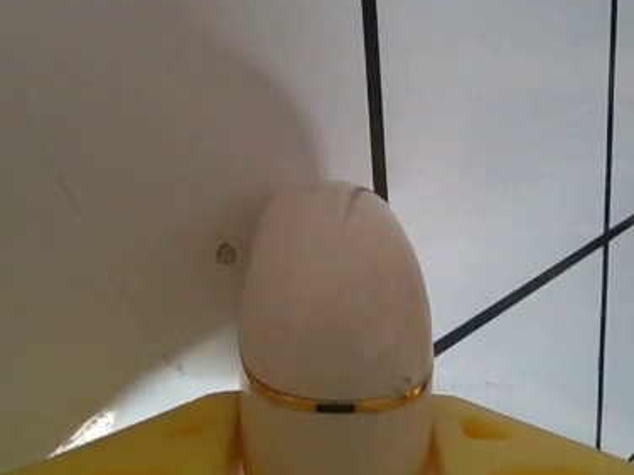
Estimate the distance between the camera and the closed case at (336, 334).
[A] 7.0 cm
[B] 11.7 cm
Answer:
A
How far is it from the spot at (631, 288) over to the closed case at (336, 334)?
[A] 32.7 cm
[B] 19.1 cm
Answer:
B
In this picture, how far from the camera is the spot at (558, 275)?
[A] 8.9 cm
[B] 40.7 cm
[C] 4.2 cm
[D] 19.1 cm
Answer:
D
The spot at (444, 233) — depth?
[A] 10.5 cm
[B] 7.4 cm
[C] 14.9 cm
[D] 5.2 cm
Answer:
C
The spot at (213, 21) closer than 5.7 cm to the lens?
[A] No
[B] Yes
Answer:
A
